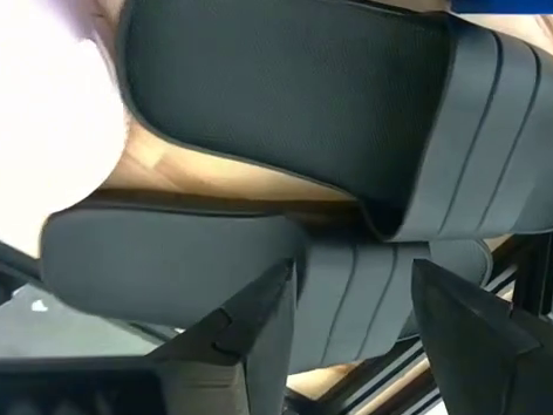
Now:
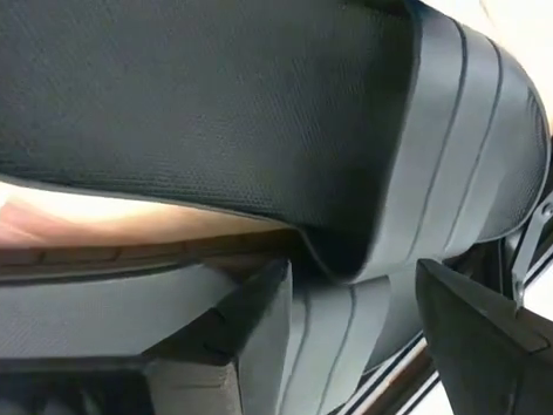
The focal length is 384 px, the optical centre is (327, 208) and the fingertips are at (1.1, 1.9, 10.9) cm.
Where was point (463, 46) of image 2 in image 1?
[499, 56]
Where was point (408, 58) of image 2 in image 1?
[447, 64]
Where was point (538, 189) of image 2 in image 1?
out of view
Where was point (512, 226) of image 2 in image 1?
out of view
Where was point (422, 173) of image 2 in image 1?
[455, 157]
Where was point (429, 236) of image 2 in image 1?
[461, 213]
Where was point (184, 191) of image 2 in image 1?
[275, 158]
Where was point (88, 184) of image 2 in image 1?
[212, 146]
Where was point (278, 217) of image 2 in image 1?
[343, 186]
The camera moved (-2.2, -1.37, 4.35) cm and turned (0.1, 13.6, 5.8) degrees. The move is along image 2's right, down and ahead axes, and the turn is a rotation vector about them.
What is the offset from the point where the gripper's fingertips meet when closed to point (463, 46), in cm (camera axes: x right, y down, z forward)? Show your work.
Match in image 1: (499, 56)
Lens distortion: small
Corrected for the turn = (499, 56) rotated by (-0.1, -13.6, -5.8) degrees = (384, 56)
Parallax in x = 384 − 463 = -79 px
Pixels from centre = 384 − 327 = 57 px
Depth = (focal length × move right − pixels from centre × move ahead) ÷ parallax = (384 × (-2.2) − 57 × 4.35) ÷ (-79) = (-844.8 − 247.95) ÷ (-79) = -1092.75 ÷ (-79) = 13.8 cm
Right of the camera = (x − centre x) × depth ÷ focal length = (463 − 327) × 13.8 ÷ 384 = 4.9 cm
Down from the camera = (y − centre y) × depth ÷ focal length = (46 − 208) × 13.8 ÷ 384 = -5.8 cm
Offset = (right, down, depth) − fingertips = (4.9, -5.8, 13.8) − (1.1, 1.9, 10.9) = (3.8, -7.7, 2.9) cm
Between the fingers? no
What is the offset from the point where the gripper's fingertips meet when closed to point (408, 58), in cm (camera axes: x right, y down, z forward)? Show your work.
Match in image 1: (447, 64)
Lens distortion: small
Corrected for the turn = (447, 64) rotated by (-0.1, -13.6, -5.8) degrees = (338, 64)
Parallax in x = 338 − 408 = -70 px
Pixels from centre = 338 − 327 = 11 px
Depth = (focal length × move right − pixels from centre × move ahead) ÷ parallax = (384 × (-2.2) − 11 × 4.35) ÷ (-70) = (-844.8 − 47.85) ÷ (-70) = -892.65 ÷ (-70) = 12.8 cm
Right of the camera = (x − centre x) × depth ÷ focal length = (408 − 327) × 12.8 ÷ 384 = 2.7 cm
Down from the camera = (y − centre y) × depth ÷ focal length = (58 − 208) × 12.8 ÷ 384 = -5.0 cm
Offset = (right, down, depth) − fingertips = (2.7, -5.0, 12.8) − (1.1, 1.9, 10.9) = (1.6, -6.9, 1.9) cm
Between the fingers? no
